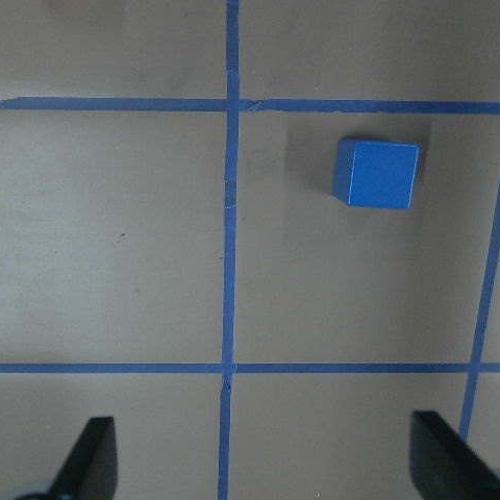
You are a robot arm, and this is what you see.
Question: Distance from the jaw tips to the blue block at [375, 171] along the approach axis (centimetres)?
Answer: 21.9 cm

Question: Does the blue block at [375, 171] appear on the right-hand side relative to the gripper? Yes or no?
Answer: yes

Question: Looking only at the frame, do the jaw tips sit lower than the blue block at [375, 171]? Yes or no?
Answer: yes

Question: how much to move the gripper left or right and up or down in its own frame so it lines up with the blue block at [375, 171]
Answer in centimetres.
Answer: 10.2 cm right, 9.4 cm up

